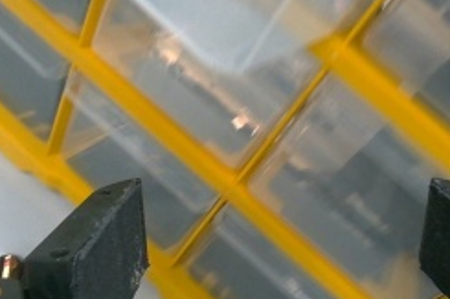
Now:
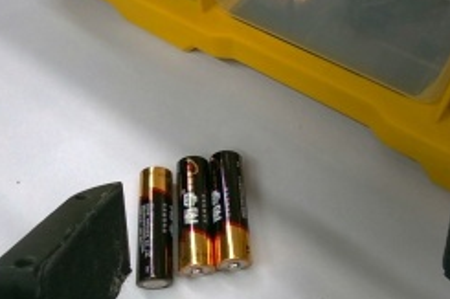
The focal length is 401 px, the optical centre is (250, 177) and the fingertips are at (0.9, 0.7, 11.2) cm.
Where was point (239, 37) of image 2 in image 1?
[67, 180]
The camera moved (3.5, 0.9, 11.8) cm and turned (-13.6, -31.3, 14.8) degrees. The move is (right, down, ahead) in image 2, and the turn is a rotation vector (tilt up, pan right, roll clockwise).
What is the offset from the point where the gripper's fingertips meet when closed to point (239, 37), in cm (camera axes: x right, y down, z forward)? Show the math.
Match in image 1: (67, 180)
Lens distortion: small
Without the rotation = (67, 180) rotated by (13.6, 31.3, -14.8) degrees = (289, 102)
Disparity in y = 102 - 37 = 65 px
Pixels from centre = 102 - 177 = -75 px
Depth = (focal length × move down - pixels from centre × move ahead) / disparity = (401 × 0.9 - (-75) × 11.8) / 65 = (360.9 - (-885)) / 65 = 1245.9 / 65 = 19.2 cm
Right of the camera = (x - centre x) × depth / focal length = (239 - 250) × 19.2 / 401 = -0.5 cm
Down from the camera = (y - centre y) × depth / focal length = (37 - 177) × 19.2 / 401 = -6.7 cm
From the fingertips = (right, down, depth) - fingertips = (-0.5, -6.7, 19.2) - (0.9, 0.7, 11.2) = (-1.4, -7.4, 8.0) cm
Between the fingers? no
